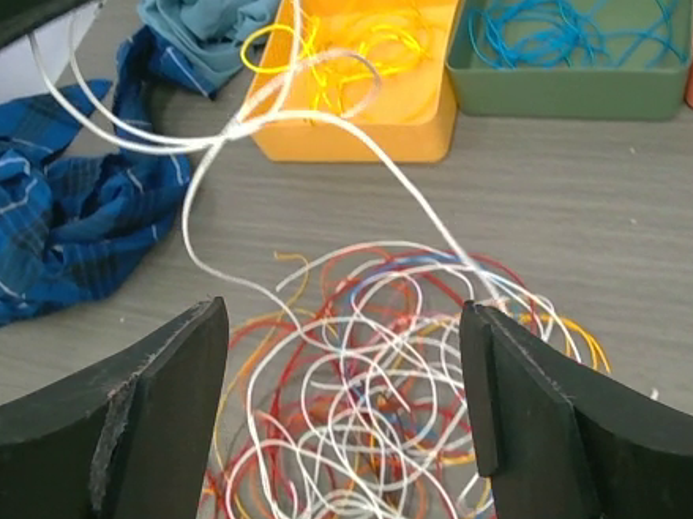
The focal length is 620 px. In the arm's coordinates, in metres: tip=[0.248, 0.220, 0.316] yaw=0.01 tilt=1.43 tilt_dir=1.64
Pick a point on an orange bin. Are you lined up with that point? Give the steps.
Orange bin: pixel (299, 139)
Spot straight below the gripper: (509, 508)
Gap right in the picture ≈ -0.140 m
Gap up in the picture ≈ 0.301 m
Picture right, in the arm's axes = (cos(yaw), sin(yaw)) = (cos(0.01), sin(0.01)) = (1.000, 0.010)
Picture up, in the arm's axes = (-sin(yaw), cos(yaw)) = (-0.010, 1.000)
Move = gap right × picture right + gap up × picture up = -0.140 × (1.000, 0.010) + 0.301 × (-0.010, 1.000) = (-0.143, 0.300) m
New position = tip + move = (0.248, 0.220) + (-0.143, 0.300) = (0.105, 0.520) m
Distance to move = √((-0.143)² + 0.300²) = 0.332 m
Lined up (within 0.02 m)? 0.332 ≥ 0.02, so no
